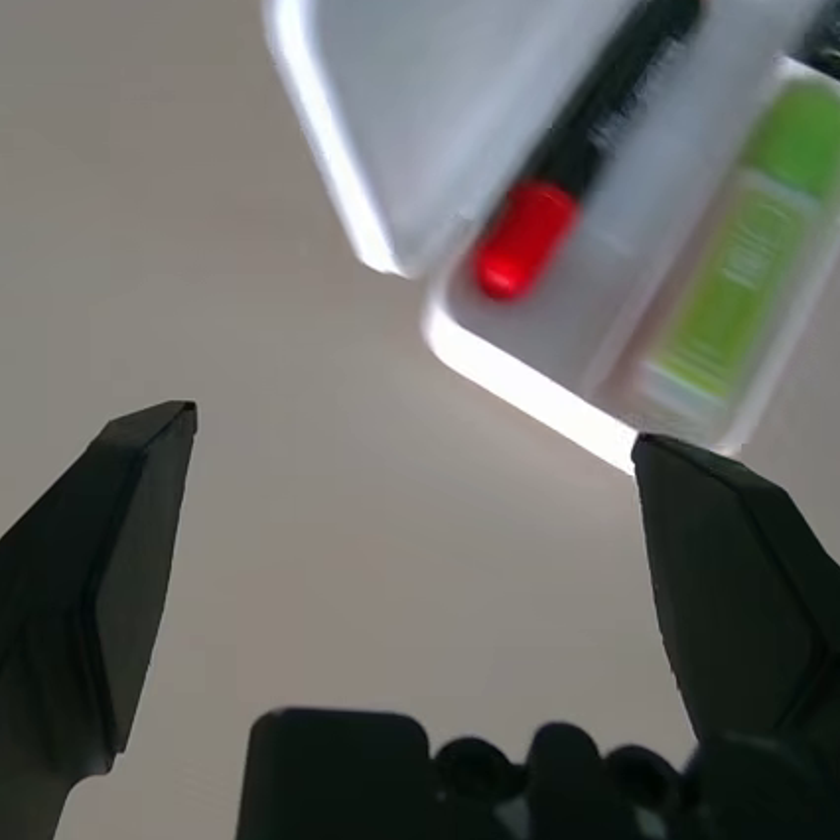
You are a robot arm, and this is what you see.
Q: how long the red cap in real life
Measure in centimeters. Answer in JSON.
A: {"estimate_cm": 3.4}
Q: Let me know whether the red cap exceeds 3 centimeters in width. Answer in JSON.
A: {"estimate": false}
Q: Is the lime-green highlighter more than 1 centimeter wide, edge to edge? Answer in JSON.
A: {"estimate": true}
